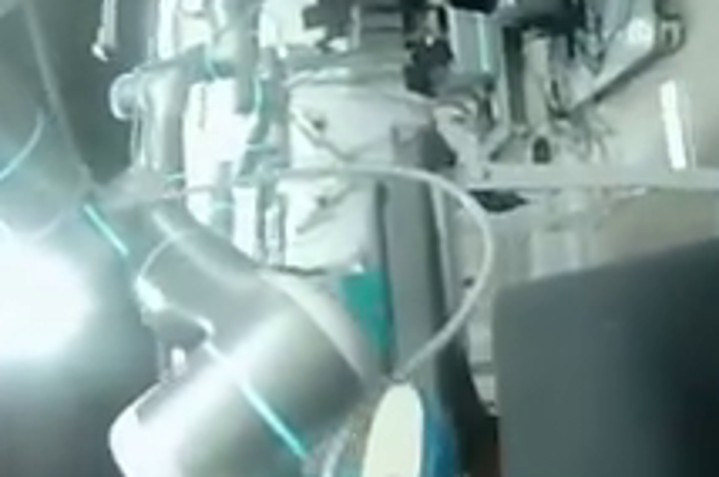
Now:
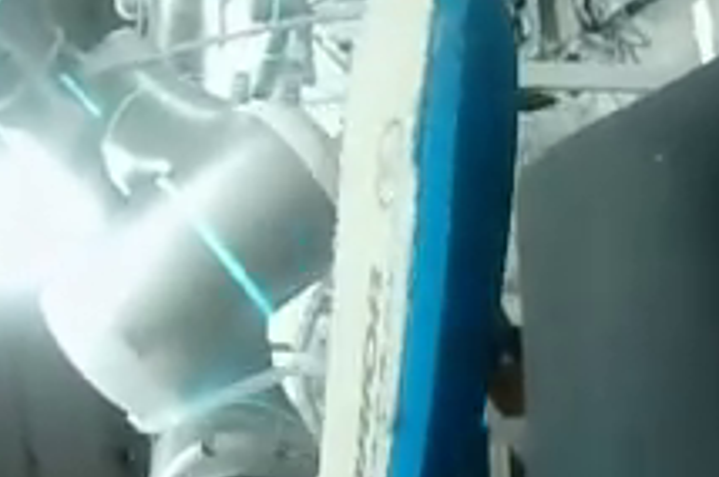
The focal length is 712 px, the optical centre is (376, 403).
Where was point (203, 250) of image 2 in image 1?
[248, 407]
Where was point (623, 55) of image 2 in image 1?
[590, 145]
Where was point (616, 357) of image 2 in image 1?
[579, 473]
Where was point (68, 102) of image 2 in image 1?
[93, 233]
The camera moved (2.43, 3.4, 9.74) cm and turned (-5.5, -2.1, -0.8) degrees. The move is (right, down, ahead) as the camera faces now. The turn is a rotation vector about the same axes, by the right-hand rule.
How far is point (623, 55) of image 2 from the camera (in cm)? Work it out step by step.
Same point in image 1: (590, 145)
Lens distortion: too large to triangulate
Depth by eye ≈ 193.0 cm
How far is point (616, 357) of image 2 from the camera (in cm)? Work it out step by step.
Same point in image 1: (579, 473)
Lens distortion: too large to triangulate
Depth by eye ≈ 42.8 cm
